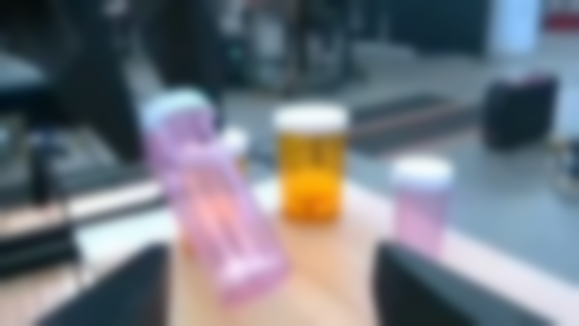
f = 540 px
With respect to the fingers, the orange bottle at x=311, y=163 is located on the right.
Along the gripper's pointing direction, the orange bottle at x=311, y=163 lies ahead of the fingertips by 21.5 cm.
